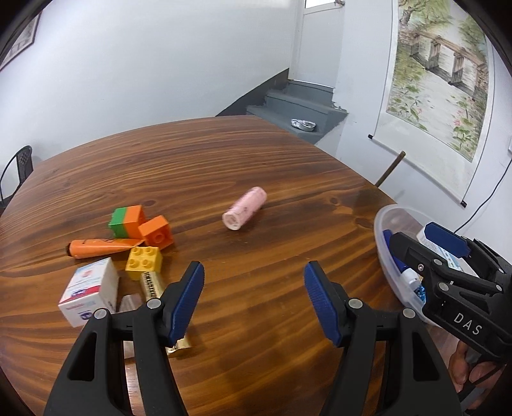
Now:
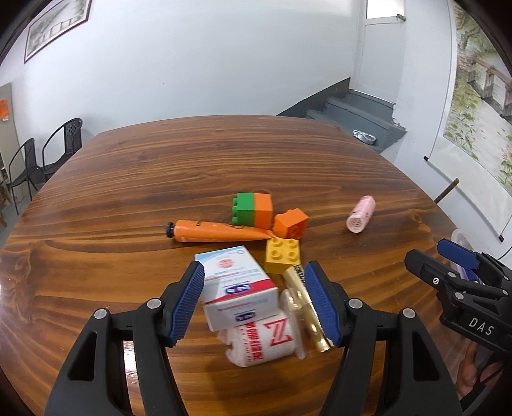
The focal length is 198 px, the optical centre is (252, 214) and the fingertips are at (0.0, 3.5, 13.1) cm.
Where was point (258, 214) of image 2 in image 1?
[127, 226]
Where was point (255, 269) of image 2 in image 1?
[98, 277]
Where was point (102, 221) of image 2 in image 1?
[33, 248]
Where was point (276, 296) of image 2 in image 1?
[107, 299]
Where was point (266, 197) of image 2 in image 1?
[136, 209]
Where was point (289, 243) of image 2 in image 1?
[146, 251]
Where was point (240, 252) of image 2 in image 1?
[103, 263]
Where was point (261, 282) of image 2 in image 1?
[94, 287]
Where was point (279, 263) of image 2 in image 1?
[134, 271]
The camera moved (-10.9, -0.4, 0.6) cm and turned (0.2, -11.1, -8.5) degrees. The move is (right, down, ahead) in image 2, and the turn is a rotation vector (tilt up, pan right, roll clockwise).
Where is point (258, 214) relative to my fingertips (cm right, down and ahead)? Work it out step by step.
In image 1: (127, 226)
Lens distortion: too large to triangulate
Estimated depth ≈ 20.9 cm
Right of the camera = (x - centre x) × depth / focal length = (258 - 252) × 20.9 / 198 = 0.6 cm
Down from the camera = (y - centre y) × depth / focal length = (214 - 214) × 20.9 / 198 = 0.0 cm
From the fingertips = (right, down, depth) - fingertips = (0.6, 0.0, 20.9) - (0.0, 3.5, 13.1) = (0.6, -3.5, 7.8) cm
Would the fingertips close on that exact spot? no
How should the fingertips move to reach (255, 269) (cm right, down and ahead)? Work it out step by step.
In image 1: (98, 277)
Lens distortion: too large to triangulate
Estimated depth ≈ 13.3 cm
Right of the camera = (x - centre x) × depth / focal length = (255 - 252) × 13.3 / 198 = 0.2 cm
Down from the camera = (y - centre y) × depth / focal length = (269 - 214) × 13.3 / 198 = 3.7 cm
From the fingertips = (right, down, depth) - fingertips = (0.2, 3.7, 13.3) - (0.0, 3.5, 13.1) = (0.2, 0.2, 0.2) cm
Would the fingertips close on that exact spot? yes
